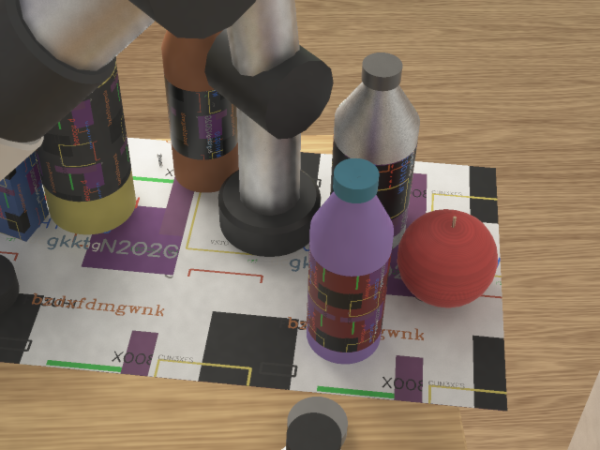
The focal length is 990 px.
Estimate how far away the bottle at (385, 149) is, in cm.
77.5
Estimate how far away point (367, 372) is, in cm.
75.2
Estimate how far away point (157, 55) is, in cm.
242.1
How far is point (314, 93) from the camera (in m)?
0.733
